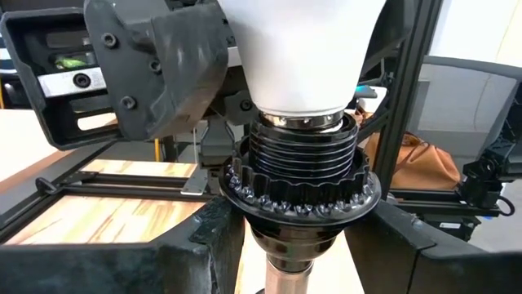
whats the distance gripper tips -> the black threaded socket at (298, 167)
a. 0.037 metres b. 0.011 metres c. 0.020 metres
a.
